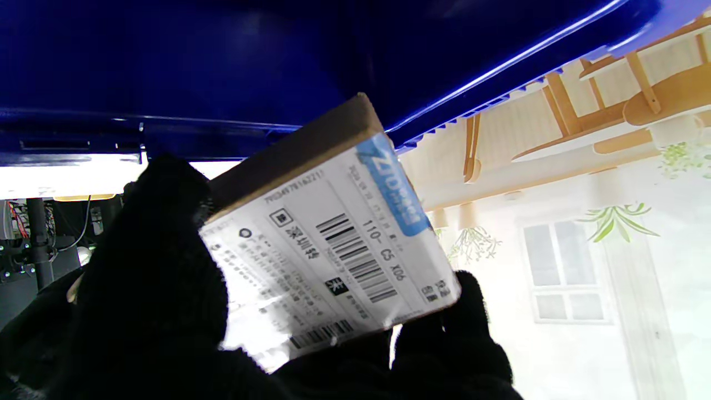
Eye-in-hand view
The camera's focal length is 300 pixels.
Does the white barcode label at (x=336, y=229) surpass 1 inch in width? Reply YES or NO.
NO
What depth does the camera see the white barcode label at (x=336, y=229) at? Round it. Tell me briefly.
I'd estimate 4 inches.
